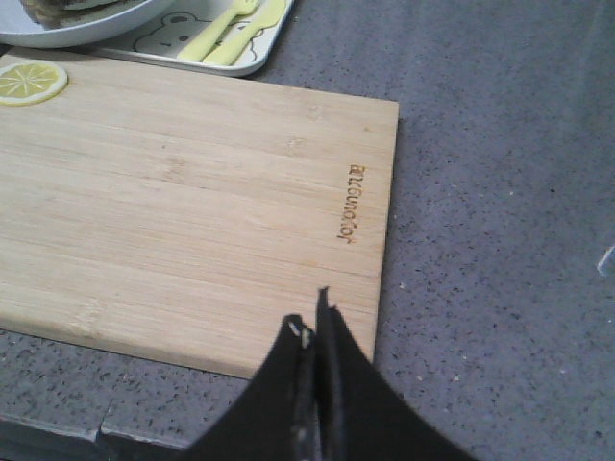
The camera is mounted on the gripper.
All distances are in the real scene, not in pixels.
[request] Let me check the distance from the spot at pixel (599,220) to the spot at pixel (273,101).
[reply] 25.1cm.
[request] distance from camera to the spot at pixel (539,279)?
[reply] 29.3cm.
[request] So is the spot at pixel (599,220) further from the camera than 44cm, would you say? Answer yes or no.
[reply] No.
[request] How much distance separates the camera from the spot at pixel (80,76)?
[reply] 38.2cm.
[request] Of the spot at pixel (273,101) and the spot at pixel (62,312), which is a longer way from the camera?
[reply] The spot at pixel (273,101).
